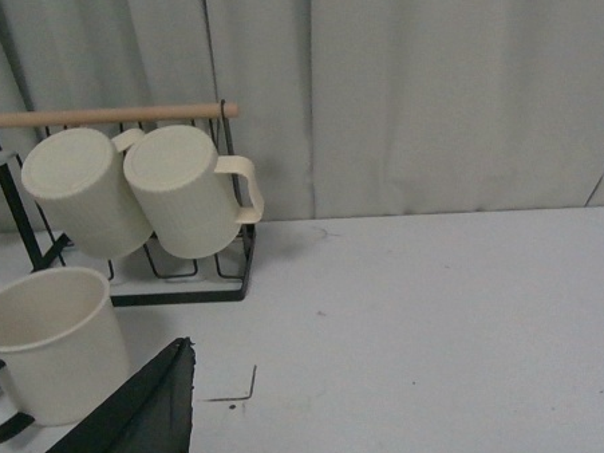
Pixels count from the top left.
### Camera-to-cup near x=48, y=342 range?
36.6 cm

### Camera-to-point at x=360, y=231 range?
62.6 cm

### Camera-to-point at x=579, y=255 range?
55.5 cm

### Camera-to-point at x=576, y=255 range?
55.6 cm

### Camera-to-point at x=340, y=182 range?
61.8 cm

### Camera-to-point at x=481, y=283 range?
52.8 cm

